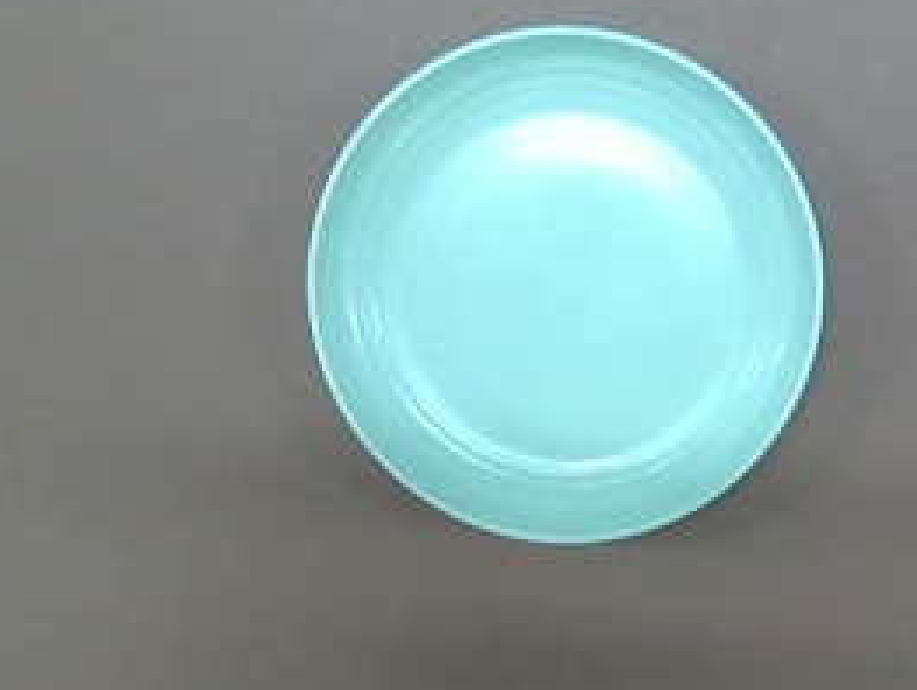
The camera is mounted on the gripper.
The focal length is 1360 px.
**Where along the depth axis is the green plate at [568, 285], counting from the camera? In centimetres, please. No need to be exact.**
About 54 cm from the camera.

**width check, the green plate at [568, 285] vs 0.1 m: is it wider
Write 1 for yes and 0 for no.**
1

